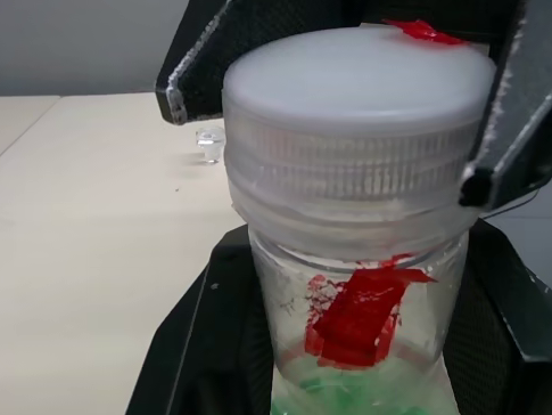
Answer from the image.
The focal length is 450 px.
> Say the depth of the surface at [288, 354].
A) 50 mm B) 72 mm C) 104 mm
B
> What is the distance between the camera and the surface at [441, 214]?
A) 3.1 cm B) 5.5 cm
B
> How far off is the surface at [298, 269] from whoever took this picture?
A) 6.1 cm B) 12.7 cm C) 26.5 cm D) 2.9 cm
A
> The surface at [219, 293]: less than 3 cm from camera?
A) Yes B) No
B
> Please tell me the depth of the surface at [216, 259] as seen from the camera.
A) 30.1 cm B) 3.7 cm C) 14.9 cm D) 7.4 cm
D
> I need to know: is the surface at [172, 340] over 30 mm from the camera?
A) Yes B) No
A
